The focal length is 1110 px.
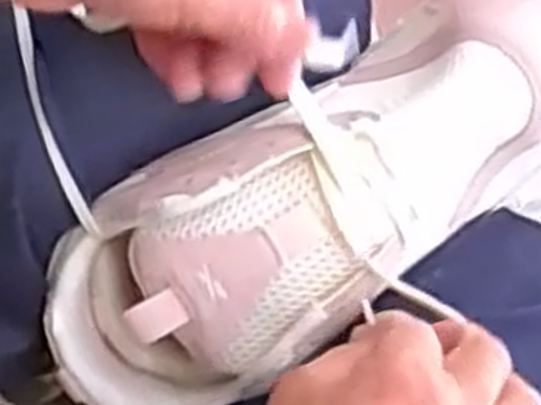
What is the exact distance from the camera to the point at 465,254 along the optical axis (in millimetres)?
468

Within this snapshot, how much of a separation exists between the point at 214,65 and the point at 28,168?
0.310 ft

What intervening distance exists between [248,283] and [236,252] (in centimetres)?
1.3

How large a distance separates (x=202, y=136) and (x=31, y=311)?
100mm

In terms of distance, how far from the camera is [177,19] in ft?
1.15

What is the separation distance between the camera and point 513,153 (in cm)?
46.8

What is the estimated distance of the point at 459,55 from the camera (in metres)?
0.45

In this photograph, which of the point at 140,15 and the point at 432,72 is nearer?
the point at 140,15

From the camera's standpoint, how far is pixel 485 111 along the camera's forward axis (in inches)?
17.72

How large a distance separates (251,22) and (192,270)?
11.3 cm

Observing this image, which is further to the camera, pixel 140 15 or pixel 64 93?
pixel 64 93

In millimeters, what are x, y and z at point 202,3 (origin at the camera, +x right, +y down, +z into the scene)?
(-21, -62, 345)

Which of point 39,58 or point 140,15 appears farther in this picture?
point 39,58

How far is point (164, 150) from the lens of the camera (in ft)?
1.52

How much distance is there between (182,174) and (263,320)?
0.07 m

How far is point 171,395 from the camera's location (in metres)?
0.47

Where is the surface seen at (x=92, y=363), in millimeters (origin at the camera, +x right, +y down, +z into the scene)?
(-73, 65, 459)

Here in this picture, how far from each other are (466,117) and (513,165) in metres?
0.04

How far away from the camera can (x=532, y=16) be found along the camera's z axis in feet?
1.50

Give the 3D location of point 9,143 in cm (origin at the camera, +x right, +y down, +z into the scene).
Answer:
(-10.2, -2.3, 43.0)

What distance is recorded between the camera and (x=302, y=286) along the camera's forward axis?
0.44 meters
